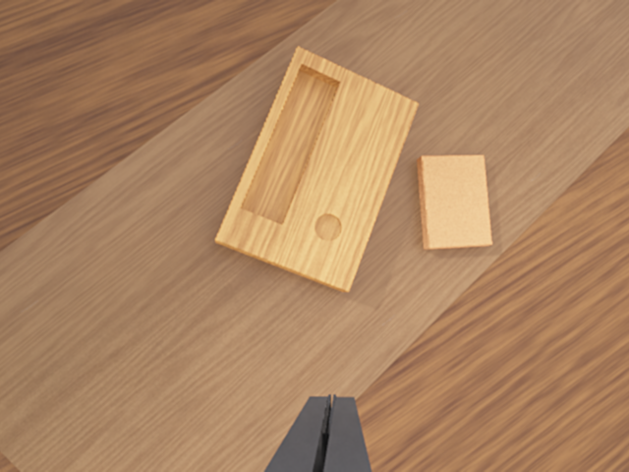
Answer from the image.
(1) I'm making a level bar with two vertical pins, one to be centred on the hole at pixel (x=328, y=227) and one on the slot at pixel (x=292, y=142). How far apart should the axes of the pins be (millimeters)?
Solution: 57
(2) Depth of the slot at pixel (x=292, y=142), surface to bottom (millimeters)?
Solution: 12
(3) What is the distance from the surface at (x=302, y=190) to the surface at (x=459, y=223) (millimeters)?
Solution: 110
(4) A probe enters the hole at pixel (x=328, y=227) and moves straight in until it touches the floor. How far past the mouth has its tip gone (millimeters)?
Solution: 4
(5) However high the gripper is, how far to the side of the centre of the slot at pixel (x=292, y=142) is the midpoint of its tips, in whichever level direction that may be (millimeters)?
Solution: 128
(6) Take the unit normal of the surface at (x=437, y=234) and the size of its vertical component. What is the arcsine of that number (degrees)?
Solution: 90
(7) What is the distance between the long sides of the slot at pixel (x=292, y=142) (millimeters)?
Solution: 27
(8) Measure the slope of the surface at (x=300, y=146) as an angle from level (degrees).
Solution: 0
